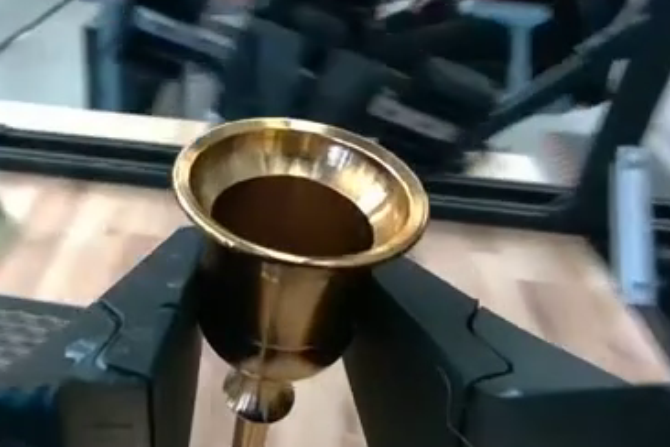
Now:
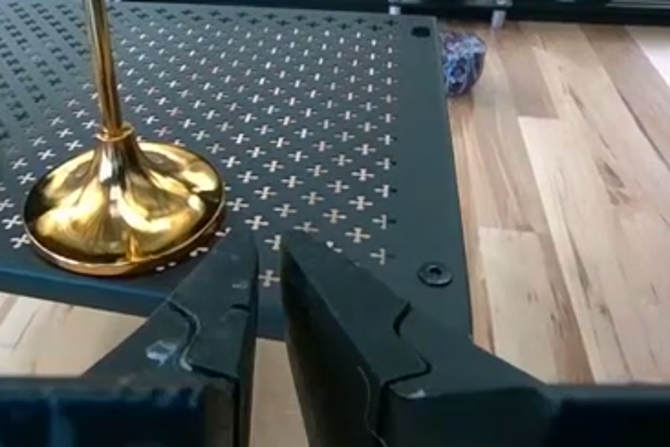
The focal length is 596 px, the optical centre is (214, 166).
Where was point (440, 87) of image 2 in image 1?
hidden
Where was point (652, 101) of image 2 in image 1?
hidden
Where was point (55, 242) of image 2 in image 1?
out of view
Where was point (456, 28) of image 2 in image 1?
hidden
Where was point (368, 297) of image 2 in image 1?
on the gripper
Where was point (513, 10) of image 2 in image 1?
hidden
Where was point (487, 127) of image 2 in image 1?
hidden
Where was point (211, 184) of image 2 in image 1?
out of view
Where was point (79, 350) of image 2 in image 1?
out of view
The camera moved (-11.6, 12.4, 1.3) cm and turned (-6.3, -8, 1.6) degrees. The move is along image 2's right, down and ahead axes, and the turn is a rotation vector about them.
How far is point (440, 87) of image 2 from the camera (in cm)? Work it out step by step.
Same point in image 1: hidden, so can't triangulate
Depth ≈ 25.5 cm
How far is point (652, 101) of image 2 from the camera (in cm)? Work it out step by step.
Same point in image 1: hidden, so can't triangulate
Depth ≈ 48.2 cm
